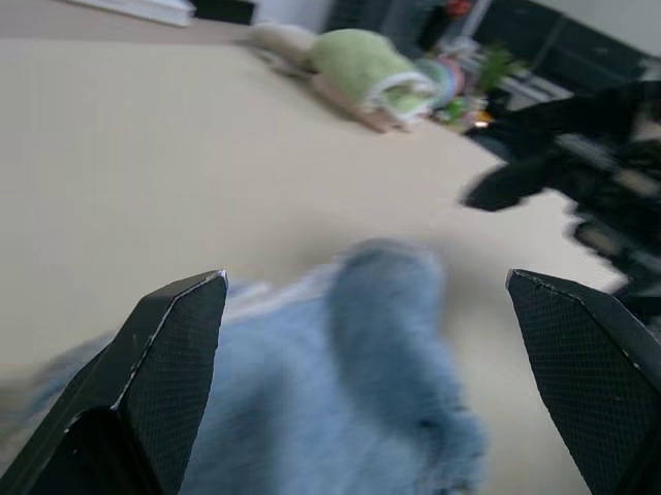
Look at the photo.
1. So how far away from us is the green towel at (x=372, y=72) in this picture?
48.5 centimeters.
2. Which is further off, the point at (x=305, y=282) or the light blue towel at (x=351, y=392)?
The point at (x=305, y=282).
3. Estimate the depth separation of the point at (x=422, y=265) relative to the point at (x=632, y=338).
10.0 centimeters.
